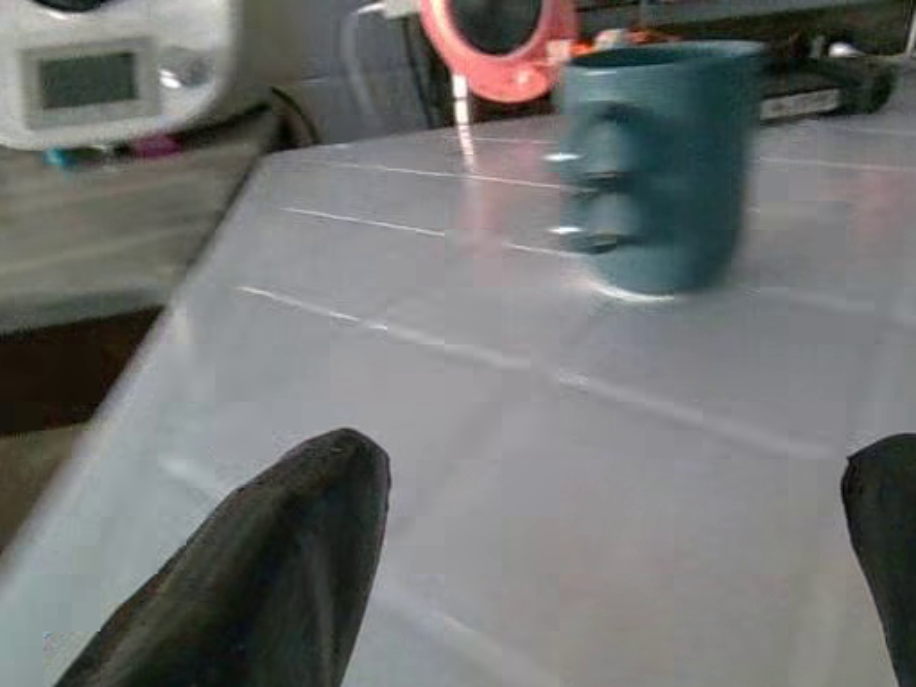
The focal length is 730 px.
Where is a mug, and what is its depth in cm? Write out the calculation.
Pixel: (653, 153)
Endpoints: (559, 148), (745, 175)
Size in pixels = √((745 - 559)² + (175 - 148)²) = 188 px
Real size ≈ 7.2 cm
Depth = focal length · real size / size in pixels = 730 · 7.2 / 188 = 28.0 cm
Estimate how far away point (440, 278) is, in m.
0.343
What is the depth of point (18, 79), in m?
0.683
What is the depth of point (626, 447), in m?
0.211
